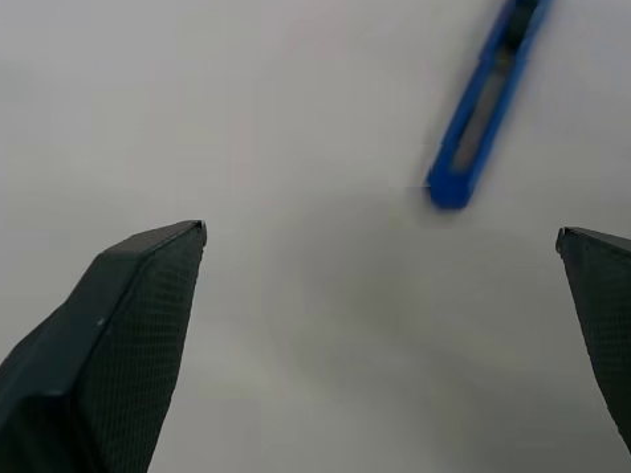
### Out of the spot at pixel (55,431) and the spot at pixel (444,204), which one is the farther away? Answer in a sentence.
The spot at pixel (444,204) is further.

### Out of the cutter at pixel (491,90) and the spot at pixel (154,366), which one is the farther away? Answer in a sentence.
The cutter at pixel (491,90) is further.

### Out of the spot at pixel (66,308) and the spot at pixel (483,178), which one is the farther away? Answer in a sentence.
The spot at pixel (483,178) is further.

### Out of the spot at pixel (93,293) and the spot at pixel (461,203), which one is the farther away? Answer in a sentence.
The spot at pixel (461,203) is further.

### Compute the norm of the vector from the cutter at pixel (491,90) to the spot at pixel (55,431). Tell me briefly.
roughly 16.1 centimetres

